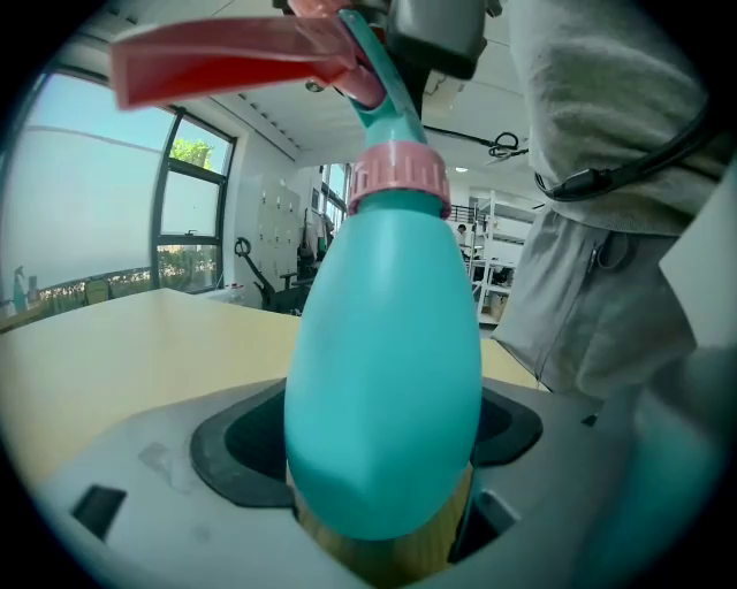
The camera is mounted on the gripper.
**Estimate how far from the lens the point at 314,177 is.**
About 3.66m

**how about the point at 248,277, is it farther than 4m from the camera**
Nope

**Camera distance of the point at 314,226?**
About 3.40m

**how far is it the point at 236,191 to the point at 248,277**
About 1.21m

**In this picture, how far from the camera is the point at 355,245?**
About 0.08m

**what is distance of the point at 236,191 to the camera**
About 1.79m

**What's the z-distance of the point at 274,151 from the camera?**
About 2.22m

**I want to know how far the point at 349,154 is from the camera.**
About 2.59m

